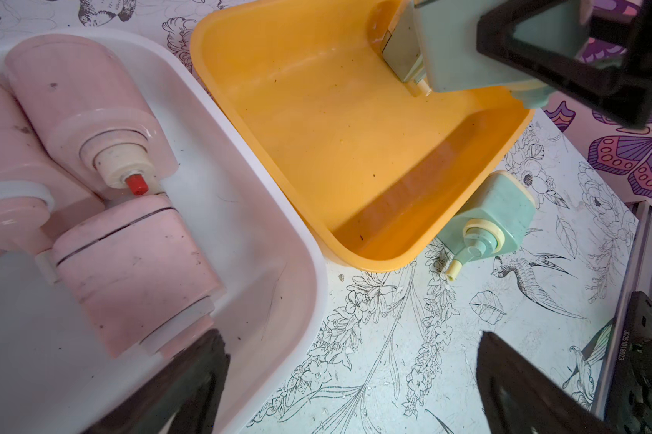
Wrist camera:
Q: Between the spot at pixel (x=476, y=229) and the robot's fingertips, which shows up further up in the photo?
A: the spot at pixel (x=476, y=229)
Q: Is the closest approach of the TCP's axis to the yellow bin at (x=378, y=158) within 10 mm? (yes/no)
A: no
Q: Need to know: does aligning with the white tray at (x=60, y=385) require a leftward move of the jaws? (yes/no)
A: yes
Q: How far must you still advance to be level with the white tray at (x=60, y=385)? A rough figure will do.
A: 0.03 m
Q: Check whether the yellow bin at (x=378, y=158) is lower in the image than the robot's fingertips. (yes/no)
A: no
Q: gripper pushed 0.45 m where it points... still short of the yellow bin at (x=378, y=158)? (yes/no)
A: no
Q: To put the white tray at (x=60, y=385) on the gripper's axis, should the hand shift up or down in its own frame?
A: down
